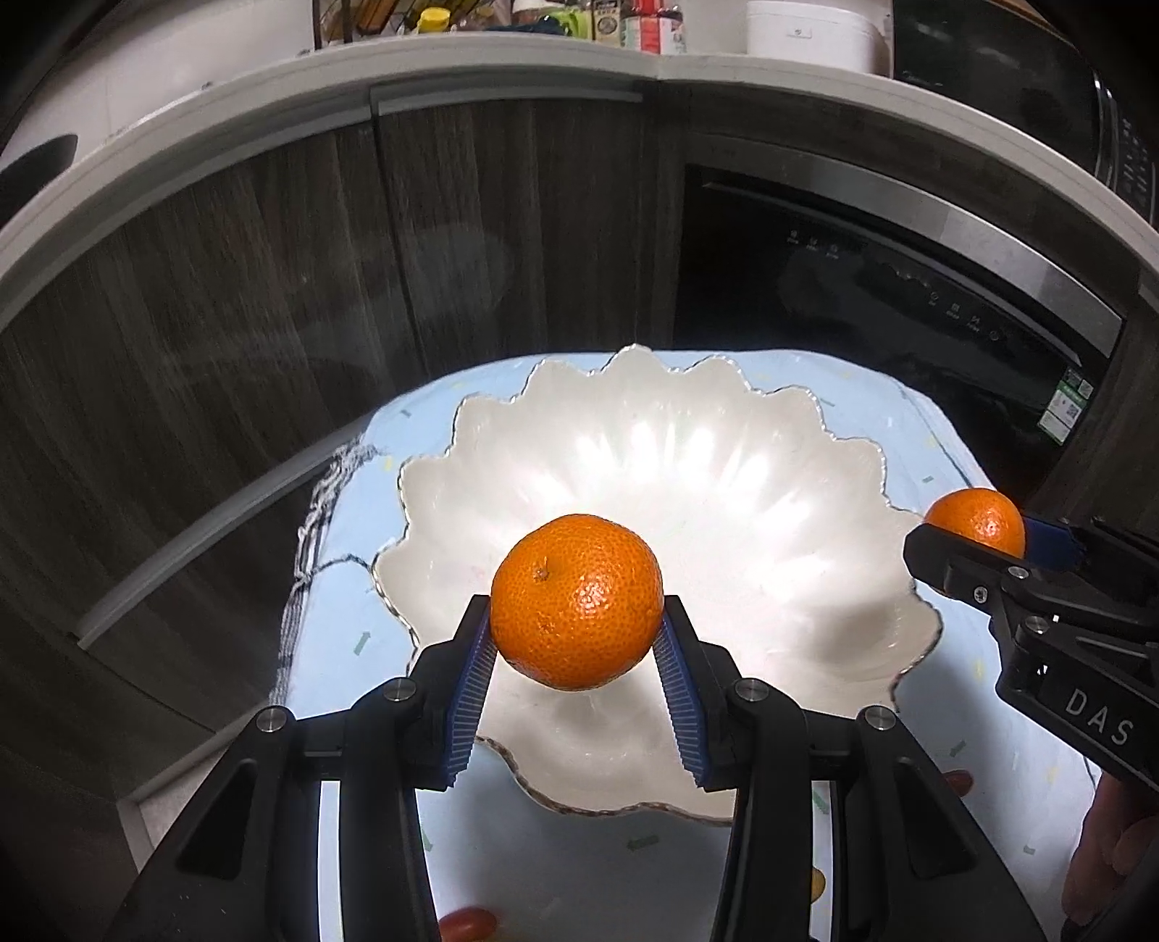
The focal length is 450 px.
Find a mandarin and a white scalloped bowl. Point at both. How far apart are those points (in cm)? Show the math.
Mandarin: pixel (577, 593), depth ≈ 9.9 cm
White scalloped bowl: pixel (766, 518), depth ≈ 27.5 cm
Difference across the image ≈ 12.7 cm
Depth difference = 27.5 − 9.9 = 17.6 cm
Straight-line distance = √(difference across the image² + depth difference²) = √(12.7² + 17.6²) = 21.7 cm
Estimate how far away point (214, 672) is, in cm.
43.9
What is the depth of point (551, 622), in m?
0.097
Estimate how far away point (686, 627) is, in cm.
10.1
